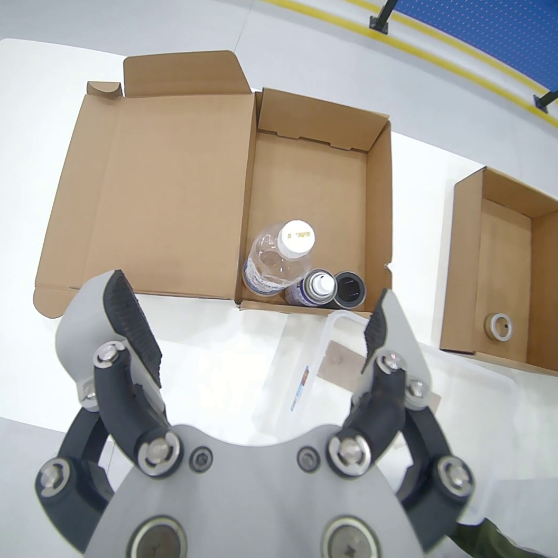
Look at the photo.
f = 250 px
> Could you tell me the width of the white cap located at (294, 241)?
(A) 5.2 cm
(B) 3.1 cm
B
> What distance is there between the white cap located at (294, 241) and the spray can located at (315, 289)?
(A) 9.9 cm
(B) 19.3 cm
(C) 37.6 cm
A
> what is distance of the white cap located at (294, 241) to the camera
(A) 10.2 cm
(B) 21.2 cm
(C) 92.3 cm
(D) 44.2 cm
B
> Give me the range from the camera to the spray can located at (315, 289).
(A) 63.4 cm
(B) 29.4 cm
B
